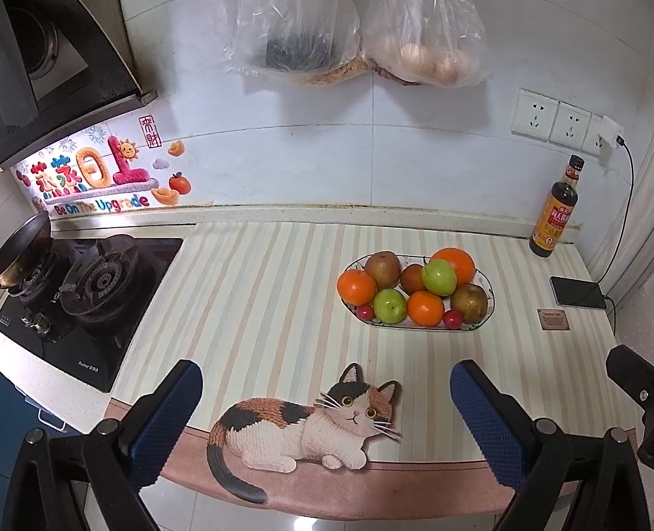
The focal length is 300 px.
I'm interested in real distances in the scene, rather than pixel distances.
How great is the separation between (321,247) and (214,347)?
294 mm

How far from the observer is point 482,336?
0.464m

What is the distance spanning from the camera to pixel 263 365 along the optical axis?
0.457 metres

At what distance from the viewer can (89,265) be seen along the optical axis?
23.63 inches

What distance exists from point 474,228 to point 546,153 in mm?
246

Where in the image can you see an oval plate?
[487,286]

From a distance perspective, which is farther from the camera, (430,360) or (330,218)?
(330,218)

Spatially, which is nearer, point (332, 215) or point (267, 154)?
point (267, 154)

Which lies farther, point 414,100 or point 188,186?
point 188,186

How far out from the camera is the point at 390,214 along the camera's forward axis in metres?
0.639

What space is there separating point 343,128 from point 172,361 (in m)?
0.520

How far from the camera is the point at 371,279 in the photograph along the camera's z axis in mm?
483

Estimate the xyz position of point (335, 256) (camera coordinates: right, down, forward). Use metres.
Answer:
(0.018, -0.018, 0.609)

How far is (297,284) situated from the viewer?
0.567 metres

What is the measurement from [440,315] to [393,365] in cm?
10.6

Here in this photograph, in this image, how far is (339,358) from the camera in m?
0.460

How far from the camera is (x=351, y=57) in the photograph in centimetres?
36.6

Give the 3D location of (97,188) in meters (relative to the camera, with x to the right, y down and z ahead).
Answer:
(-0.662, -0.226, 0.669)
